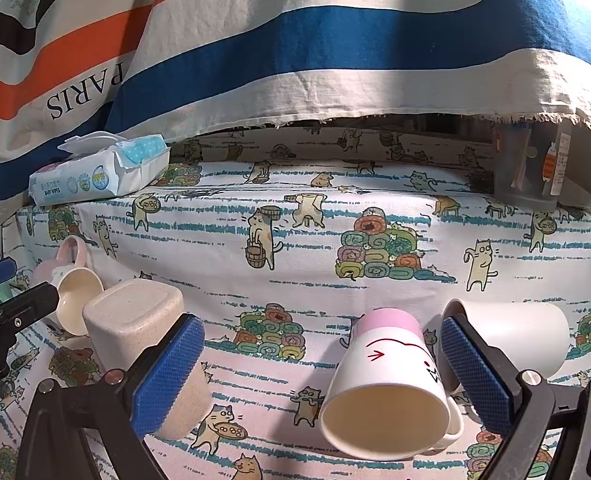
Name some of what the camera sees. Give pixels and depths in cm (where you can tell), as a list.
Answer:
- plain white cup [520,338]: 15.9 cm
- clear container [528,168]

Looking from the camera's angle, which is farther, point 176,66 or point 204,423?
point 176,66

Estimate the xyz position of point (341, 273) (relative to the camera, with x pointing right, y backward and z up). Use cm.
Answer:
(4.0, -24.3, -2.9)

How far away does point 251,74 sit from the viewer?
0.247 m

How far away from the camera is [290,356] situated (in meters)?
0.264

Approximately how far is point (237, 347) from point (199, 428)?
107 mm

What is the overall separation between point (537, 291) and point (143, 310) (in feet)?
1.134

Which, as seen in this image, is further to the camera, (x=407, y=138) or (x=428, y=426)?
(x=407, y=138)

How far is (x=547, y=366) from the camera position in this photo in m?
0.151

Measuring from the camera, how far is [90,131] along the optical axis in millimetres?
333

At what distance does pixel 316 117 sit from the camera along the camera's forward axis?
0.241 metres

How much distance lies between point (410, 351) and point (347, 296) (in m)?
0.098

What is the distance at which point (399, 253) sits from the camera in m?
0.231

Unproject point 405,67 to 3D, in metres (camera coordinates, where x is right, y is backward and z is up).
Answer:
(0.101, -0.221, 0.164)

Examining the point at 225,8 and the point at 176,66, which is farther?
the point at 176,66

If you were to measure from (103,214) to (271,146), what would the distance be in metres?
0.235

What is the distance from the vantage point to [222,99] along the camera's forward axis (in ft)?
0.926

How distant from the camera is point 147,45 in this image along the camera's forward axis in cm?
24.4
